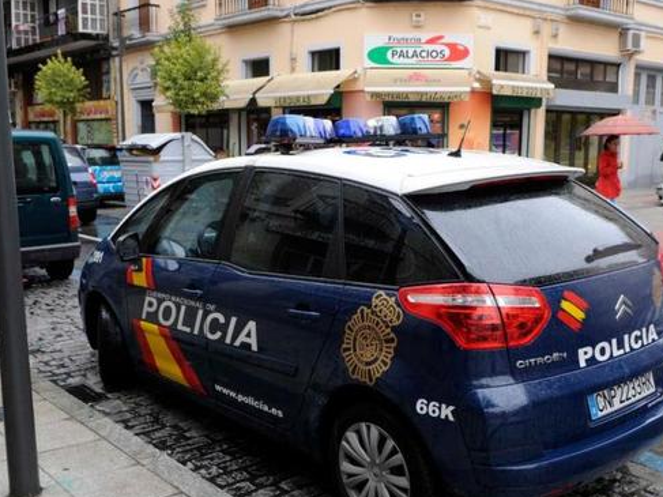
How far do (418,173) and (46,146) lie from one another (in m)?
6.72

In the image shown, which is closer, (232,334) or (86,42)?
(232,334)

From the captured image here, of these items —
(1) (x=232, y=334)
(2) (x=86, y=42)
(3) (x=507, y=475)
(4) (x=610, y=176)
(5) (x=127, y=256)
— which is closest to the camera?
(3) (x=507, y=475)

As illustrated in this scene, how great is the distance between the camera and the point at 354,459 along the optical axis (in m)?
3.56

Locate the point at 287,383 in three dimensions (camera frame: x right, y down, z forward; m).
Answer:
(-0.20, 0.63, 3.83)

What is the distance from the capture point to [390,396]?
3300 mm

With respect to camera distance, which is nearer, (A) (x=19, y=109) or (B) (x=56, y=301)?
(B) (x=56, y=301)

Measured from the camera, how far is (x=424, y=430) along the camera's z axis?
320 centimetres

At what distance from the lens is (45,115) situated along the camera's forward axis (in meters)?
34.2

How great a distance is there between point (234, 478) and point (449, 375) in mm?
1636

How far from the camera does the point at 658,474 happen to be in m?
4.25

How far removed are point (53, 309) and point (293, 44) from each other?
14851 mm

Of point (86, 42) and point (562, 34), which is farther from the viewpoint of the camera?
point (86, 42)

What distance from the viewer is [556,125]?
2307 centimetres

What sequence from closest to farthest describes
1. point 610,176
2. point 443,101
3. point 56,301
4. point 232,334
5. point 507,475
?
point 507,475 → point 232,334 → point 56,301 → point 610,176 → point 443,101

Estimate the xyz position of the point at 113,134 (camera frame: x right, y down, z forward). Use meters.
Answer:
(-7.81, -4.09, 29.57)

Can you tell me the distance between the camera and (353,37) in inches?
795

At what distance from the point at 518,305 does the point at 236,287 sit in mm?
1565

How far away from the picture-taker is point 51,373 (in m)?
6.10

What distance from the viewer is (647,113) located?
25.6 metres

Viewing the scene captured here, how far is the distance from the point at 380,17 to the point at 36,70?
2016 centimetres

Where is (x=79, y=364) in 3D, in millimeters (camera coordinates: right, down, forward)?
(-1953, 898, 6351)

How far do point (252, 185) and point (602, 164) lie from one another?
34.1 ft
